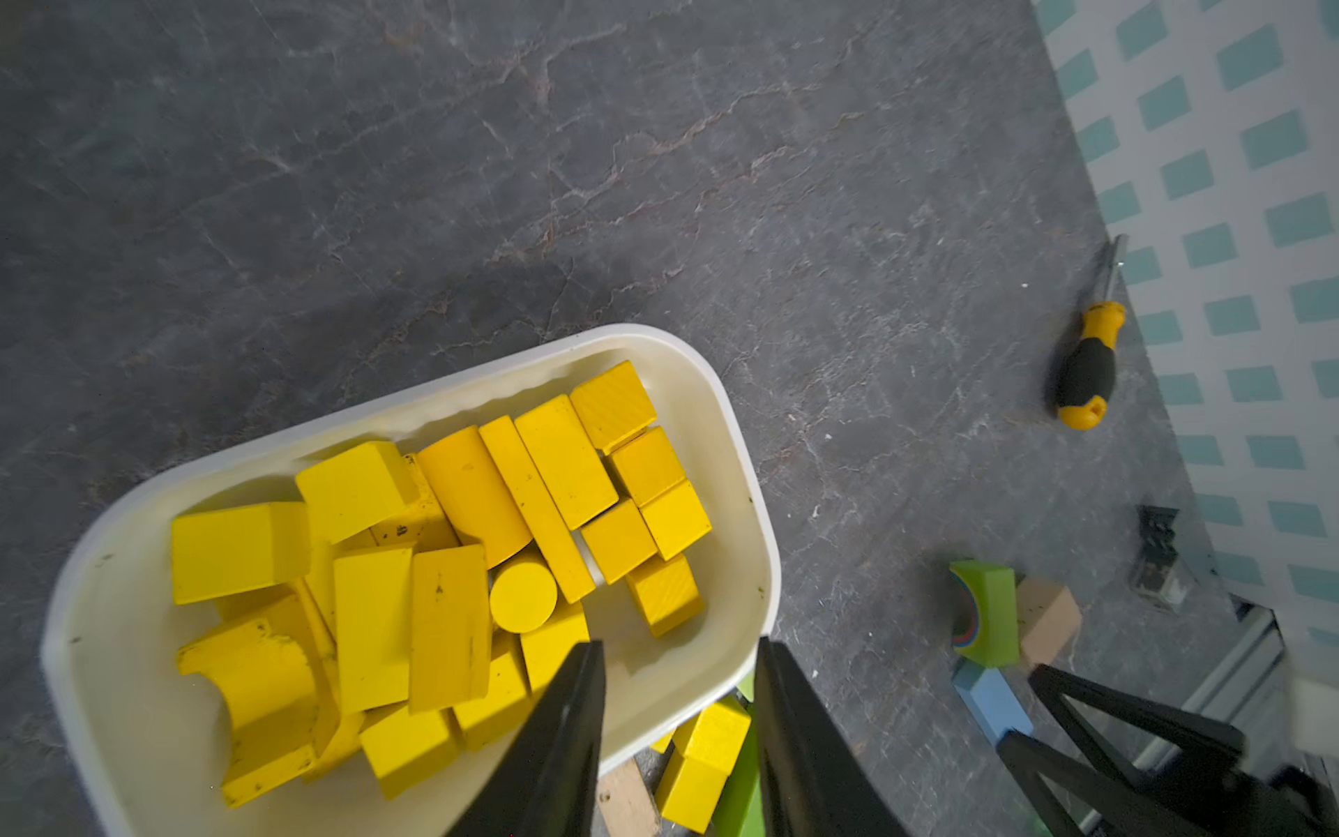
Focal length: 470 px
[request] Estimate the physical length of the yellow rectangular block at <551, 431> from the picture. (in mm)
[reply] ~57 millimeters
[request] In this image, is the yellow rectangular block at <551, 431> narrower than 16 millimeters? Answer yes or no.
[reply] No
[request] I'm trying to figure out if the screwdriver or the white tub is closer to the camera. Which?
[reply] The white tub
